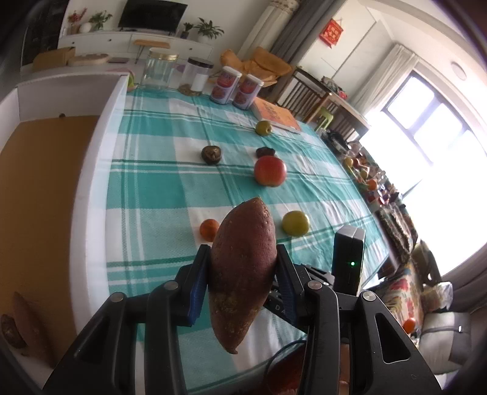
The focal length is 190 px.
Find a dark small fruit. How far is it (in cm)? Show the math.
Pixel: (212, 155)
Opposite edges: (201, 155), (222, 155)
Size in the image = 222 - 201 = 21 px
Physical size ≈ 4.1 cm
Depth = focal length · physical size / size in the image = 190 · 4.1 / 21 = 37.1 cm
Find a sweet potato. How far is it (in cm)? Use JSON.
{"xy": [244, 252], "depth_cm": 10.4}
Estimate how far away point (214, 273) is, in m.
0.100
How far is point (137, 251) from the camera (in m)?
0.204
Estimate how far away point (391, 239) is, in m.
0.778
